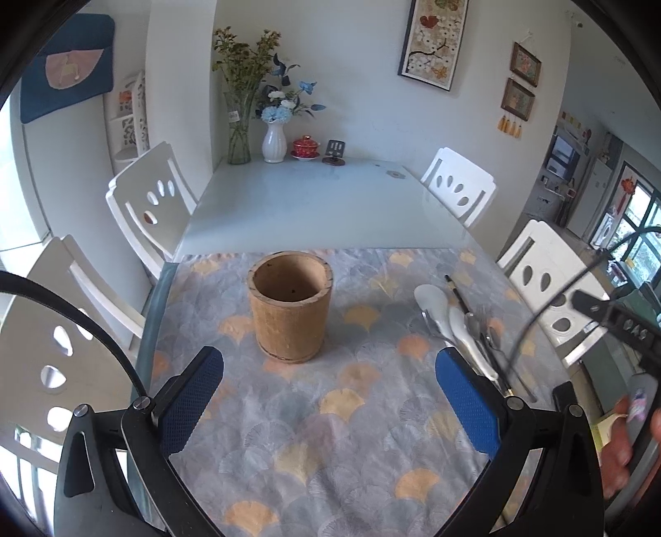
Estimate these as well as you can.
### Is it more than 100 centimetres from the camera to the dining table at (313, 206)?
Nope.

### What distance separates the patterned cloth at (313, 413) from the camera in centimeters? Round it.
29

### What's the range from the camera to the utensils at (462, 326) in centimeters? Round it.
41

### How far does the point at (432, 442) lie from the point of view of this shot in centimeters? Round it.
26

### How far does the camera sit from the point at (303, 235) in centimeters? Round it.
56

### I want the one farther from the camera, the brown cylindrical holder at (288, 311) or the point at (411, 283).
point at (411, 283)

